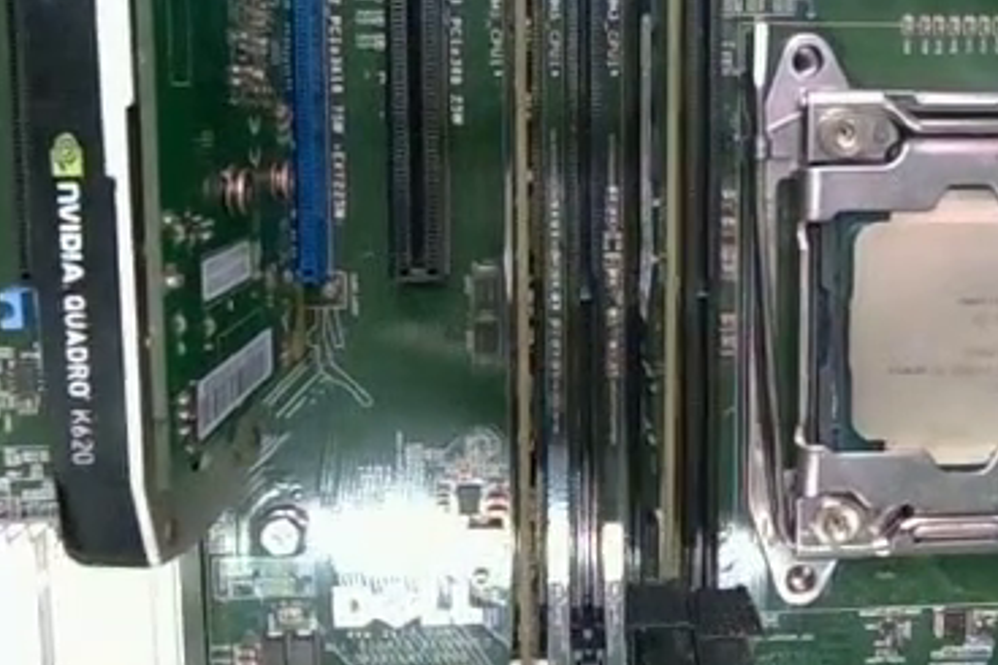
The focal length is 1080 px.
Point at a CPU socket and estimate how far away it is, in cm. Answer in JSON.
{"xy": [958, 389], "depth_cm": 19.0}
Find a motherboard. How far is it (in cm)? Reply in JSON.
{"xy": [511, 123], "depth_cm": 18.6}
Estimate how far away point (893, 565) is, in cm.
19.9
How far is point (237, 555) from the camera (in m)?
0.191
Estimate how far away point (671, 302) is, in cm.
19.0
